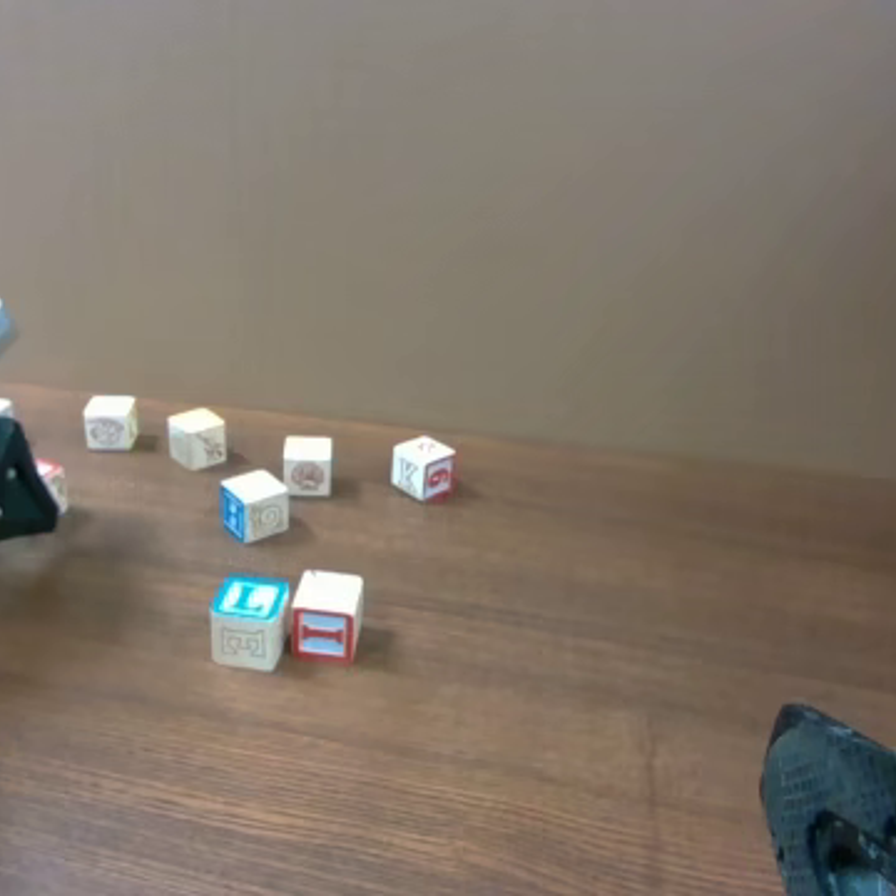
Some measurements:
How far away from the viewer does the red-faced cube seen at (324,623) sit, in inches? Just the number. 14.9
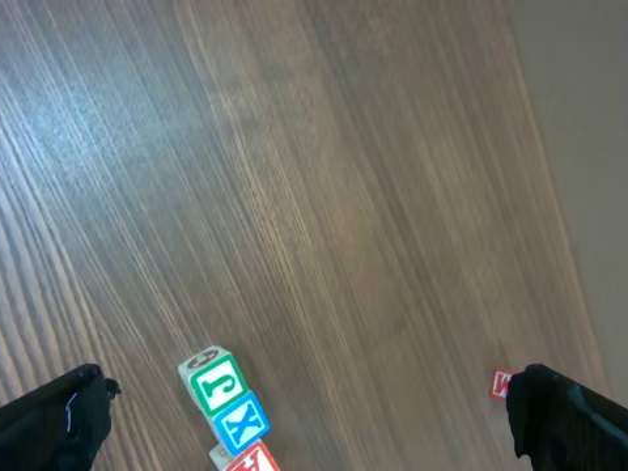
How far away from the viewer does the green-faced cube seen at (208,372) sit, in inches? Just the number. 10.1
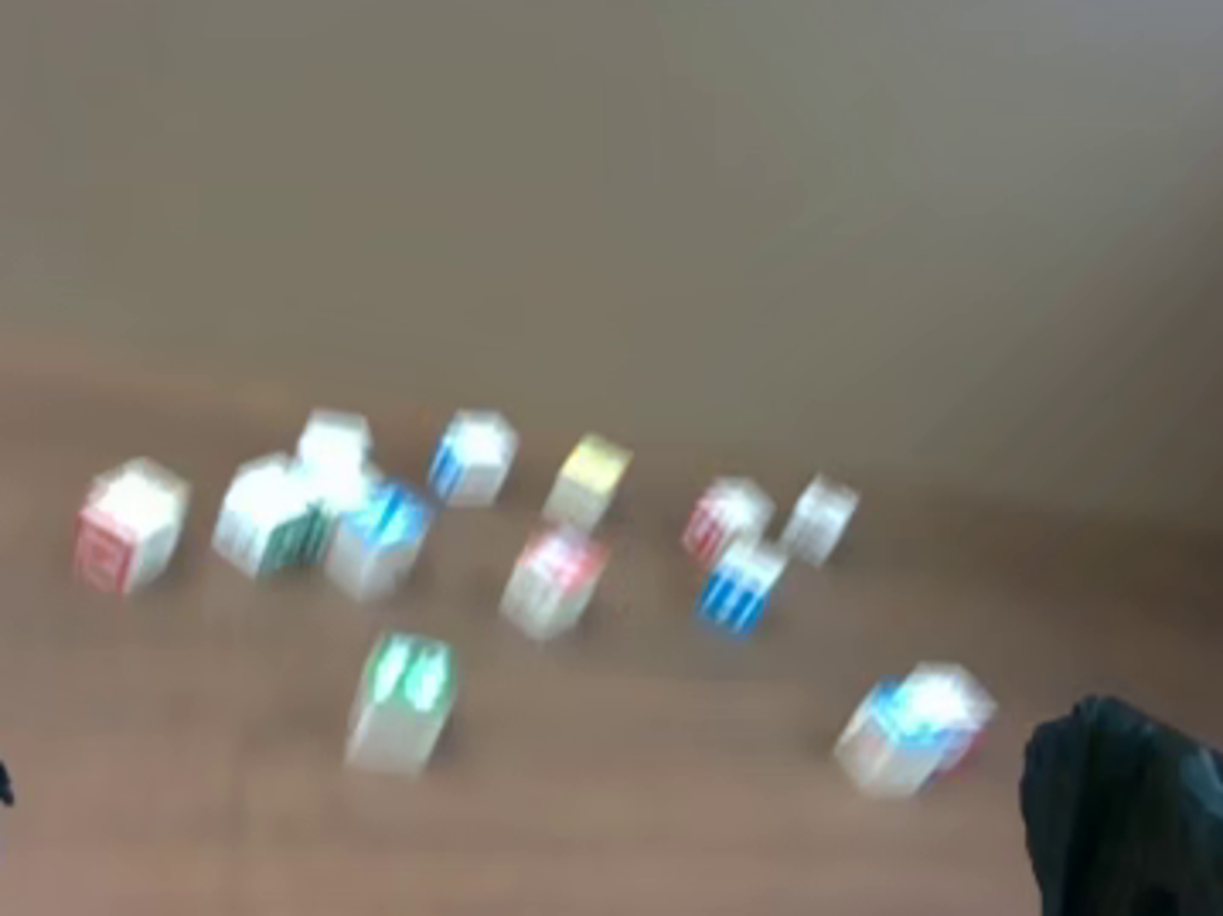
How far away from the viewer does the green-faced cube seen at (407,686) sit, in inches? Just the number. 16.1
